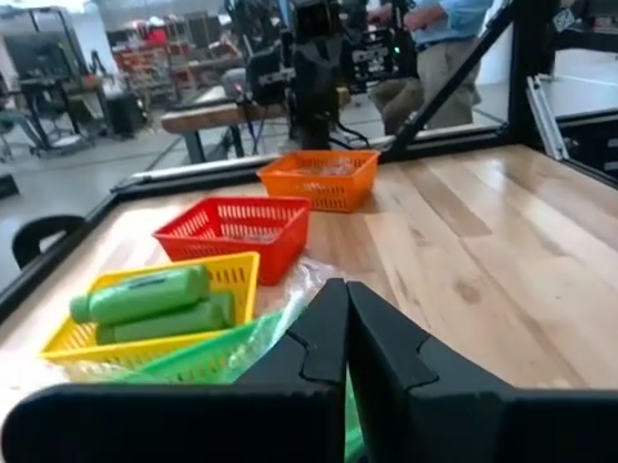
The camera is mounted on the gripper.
Input: I'd like to know how much farther the point at (453, 152) is than the point at (14, 243) from where the camera is. (Unit: inches) No need to be exact. Use a full sentence.
Output: The point at (453, 152) is more remote from the camera than the point at (14, 243) by 7 inches.
Input: Can you tell how far the point at (605, 236) is from the camera (inches)? No need to be exact. Use a full sentence.
Output: Measured from the camera, the point at (605, 236) is 17 inches away.
Input: How far is the point at (106, 259) from me, looking through this camera (inches)? No need to be exact. Use a full sentence.
Output: From the lens, the point at (106, 259) is about 23 inches away.
Input: So how far away from us is the point at (84, 239) in this picture (inches)? No need to be exact. Use a full sentence.
Output: Along the camera's viewing axis, the point at (84, 239) is 27 inches out.
Input: Please compute the straight-line distance between the point at (453, 152) and the point at (106, 259). (Unit: inches) No need to be exact. Use a full sentence.
Output: A straight line from the point at (453, 152) to the point at (106, 259) would be 25 inches long.
